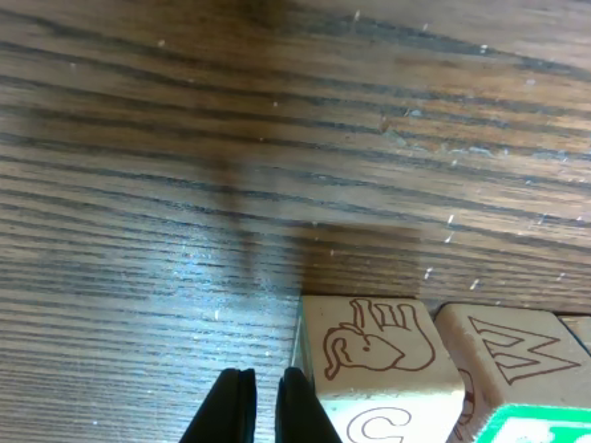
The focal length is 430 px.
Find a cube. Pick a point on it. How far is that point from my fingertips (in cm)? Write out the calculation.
Where the fingertips would meet: pixel (246, 392), depth ≈ 9.5 cm
Cube: pixel (372, 357), depth ≈ 9.2 cm
Forward = object depth - fingertip depth = 9.2 - 9.5 = -0.3 cm
Right of the fingertips ≈ 2.7 cm
Down from the fingertips ≈ -0.9 cm
Straight-line distance = √(forward² + right² + down²) = √((-0.3)² + 2.7² + (-0.9)²) = 2.9 cm
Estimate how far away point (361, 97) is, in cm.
8.2
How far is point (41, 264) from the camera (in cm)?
10.4
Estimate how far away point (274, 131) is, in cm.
8.6
